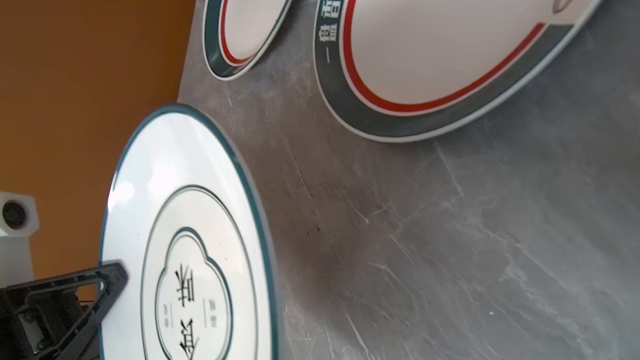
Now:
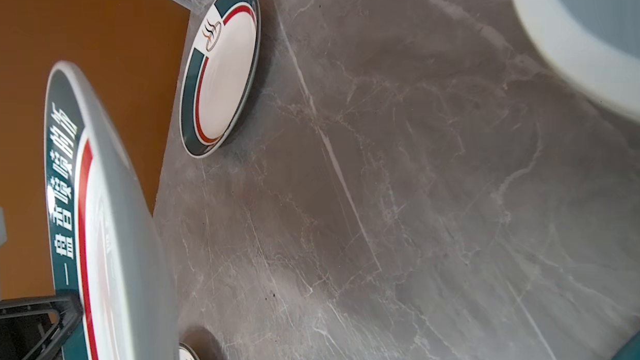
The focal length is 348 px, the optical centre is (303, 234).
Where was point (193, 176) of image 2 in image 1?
[217, 104]
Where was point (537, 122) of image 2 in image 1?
out of view
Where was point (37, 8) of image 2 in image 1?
out of view
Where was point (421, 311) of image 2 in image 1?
[517, 238]
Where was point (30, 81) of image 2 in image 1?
out of view
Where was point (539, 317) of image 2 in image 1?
out of view
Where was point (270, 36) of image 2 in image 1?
out of view
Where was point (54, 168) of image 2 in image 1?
moved
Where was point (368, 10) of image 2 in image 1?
out of view
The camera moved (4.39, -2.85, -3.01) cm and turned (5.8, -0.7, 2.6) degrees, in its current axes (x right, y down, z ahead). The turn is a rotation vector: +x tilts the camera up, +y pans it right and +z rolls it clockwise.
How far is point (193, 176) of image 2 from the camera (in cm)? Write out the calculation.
Same point in image 1: (217, 104)
Lens distortion: small, but non-square pixels can throw off triangulation
Estimated depth ≈ 50.1 cm
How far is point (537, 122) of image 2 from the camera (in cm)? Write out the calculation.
Same point in image 1: out of view, so can't triangulate
Estimated depth ≈ 17.7 cm
